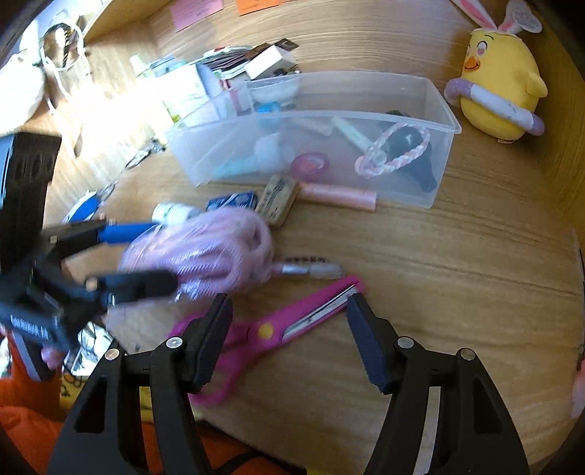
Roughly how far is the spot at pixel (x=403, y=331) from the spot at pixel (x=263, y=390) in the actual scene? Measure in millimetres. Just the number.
84
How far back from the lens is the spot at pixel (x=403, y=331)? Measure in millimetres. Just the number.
107
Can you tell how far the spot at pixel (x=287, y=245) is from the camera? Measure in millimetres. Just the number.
163
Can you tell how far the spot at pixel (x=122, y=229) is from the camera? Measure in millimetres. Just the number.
155
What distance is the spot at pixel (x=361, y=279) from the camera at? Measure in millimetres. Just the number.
133
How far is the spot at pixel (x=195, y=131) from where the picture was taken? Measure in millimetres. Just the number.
175
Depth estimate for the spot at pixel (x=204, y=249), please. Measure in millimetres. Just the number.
121
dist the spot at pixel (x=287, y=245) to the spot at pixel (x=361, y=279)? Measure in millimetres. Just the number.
58
